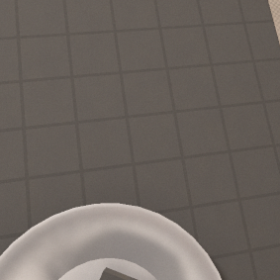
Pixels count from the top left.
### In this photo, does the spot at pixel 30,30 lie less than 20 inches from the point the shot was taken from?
Yes

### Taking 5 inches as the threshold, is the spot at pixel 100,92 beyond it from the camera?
Yes

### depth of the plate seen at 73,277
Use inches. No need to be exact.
10 inches

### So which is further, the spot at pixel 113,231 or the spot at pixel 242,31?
The spot at pixel 242,31

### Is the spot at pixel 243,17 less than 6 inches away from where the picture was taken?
No

